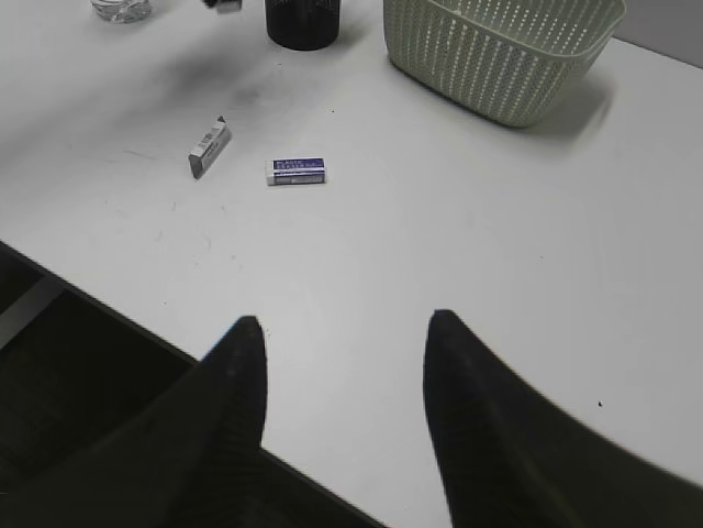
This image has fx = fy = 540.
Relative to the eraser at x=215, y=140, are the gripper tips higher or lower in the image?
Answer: Lower.
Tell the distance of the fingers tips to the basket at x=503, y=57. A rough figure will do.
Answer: Approx. 391 millimeters.
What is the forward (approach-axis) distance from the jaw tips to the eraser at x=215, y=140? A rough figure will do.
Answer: Approx. 346 millimeters.
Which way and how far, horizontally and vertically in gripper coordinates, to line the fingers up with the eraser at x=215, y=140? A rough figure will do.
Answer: Left: 104 millimeters and down: 34 millimeters.
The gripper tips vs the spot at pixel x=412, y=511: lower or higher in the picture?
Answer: Higher.
